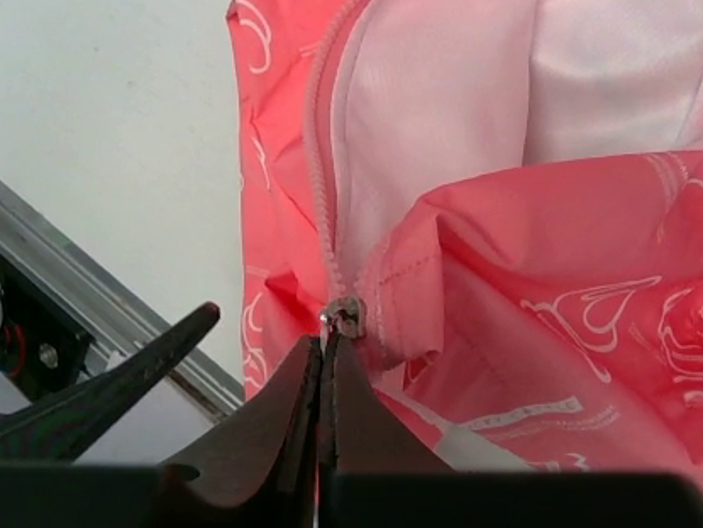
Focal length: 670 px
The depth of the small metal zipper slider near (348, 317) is 16.7 centimeters.
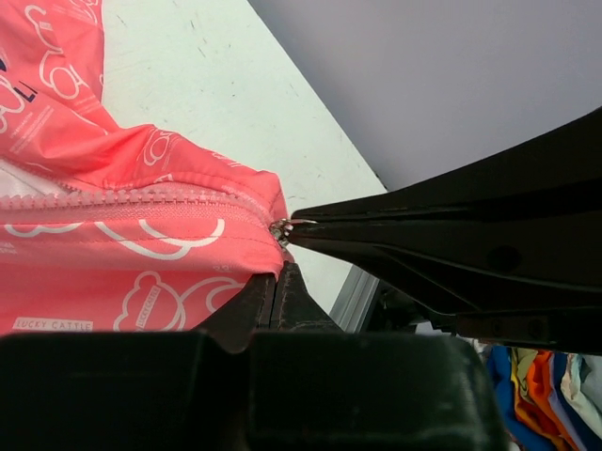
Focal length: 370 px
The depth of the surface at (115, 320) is 15.0 centimeters.
